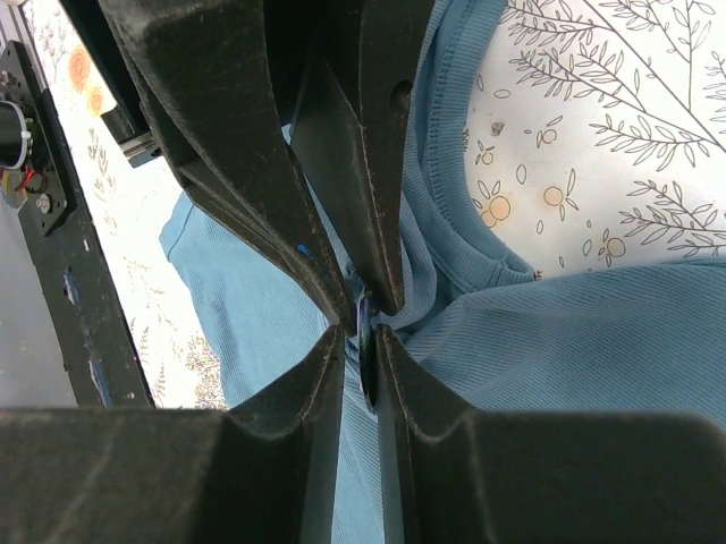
Give me the depth of point x=292, y=252. I need it in millimeters.
122 mm

Estimate the camera's range to point x=23, y=268. I need it in millimeters.
496 mm

Depth of point x=437, y=290 from the viewer (millimeters)?
217 mm

does the camera sit more than 180 mm from point x=313, y=26
no

Distance, point x=292, y=252 to point x=104, y=128 (millimeters)?
354 mm

